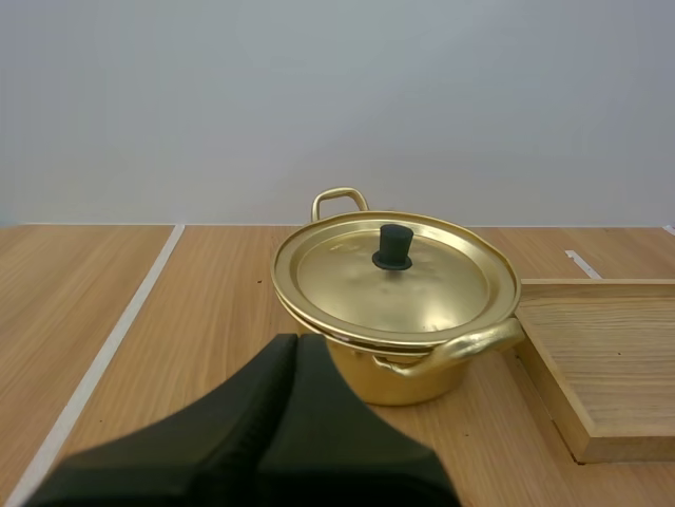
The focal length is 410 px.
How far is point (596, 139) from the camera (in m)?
0.462
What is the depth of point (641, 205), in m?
0.510
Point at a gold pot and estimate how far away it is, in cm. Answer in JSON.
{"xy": [411, 296], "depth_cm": 25.9}
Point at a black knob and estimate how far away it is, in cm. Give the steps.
Pixel: (392, 258)
Endpoints: (391, 270), (393, 224)
Apparent size = √((393 - 391)² + (270 - 224)²) = 46 px
True size ≈ 3.1 cm
Depth = focal length × true size / apparent size = 410 × 3.1 / 46 = 27.6 cm
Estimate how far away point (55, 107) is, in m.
0.413
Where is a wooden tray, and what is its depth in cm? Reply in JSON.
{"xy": [596, 356], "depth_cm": 31.0}
